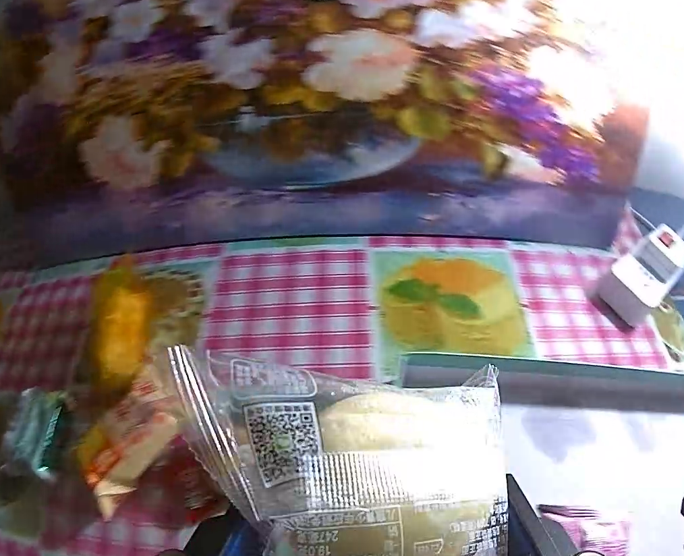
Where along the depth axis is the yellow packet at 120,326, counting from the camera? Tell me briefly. The camera is separated from the yellow packet at 120,326 by 258 millimetres.
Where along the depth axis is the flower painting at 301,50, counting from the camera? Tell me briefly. The camera is separated from the flower painting at 301,50 by 265 millimetres.
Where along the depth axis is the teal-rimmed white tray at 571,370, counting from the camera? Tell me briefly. The camera is separated from the teal-rimmed white tray at 571,370 by 235 millimetres.
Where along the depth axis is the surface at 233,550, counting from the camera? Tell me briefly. The camera is separated from the surface at 233,550 by 72 millimetres.
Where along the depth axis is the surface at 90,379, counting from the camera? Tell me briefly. The camera is separated from the surface at 90,379 by 277 millimetres.
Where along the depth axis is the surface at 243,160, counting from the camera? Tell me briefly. The camera is separated from the surface at 243,160 by 315 millimetres.
